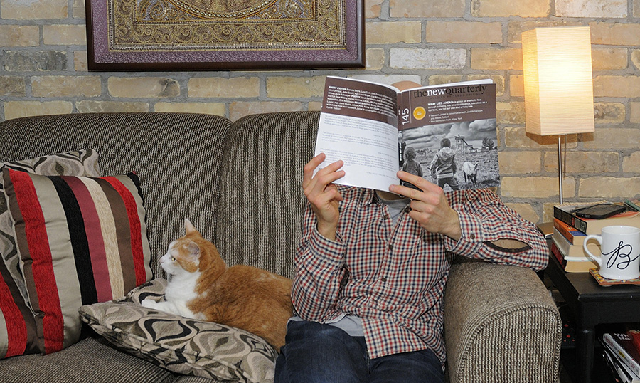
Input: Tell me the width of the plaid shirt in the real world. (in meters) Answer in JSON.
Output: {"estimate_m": 0.54}
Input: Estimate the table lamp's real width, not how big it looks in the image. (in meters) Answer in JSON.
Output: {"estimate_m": 0.17}
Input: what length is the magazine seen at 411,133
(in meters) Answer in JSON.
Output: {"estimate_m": 0.35}
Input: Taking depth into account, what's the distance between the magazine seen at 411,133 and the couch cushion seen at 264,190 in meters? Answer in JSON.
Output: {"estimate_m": 0.58}
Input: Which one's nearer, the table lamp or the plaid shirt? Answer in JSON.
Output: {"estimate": "plaid shirt"}
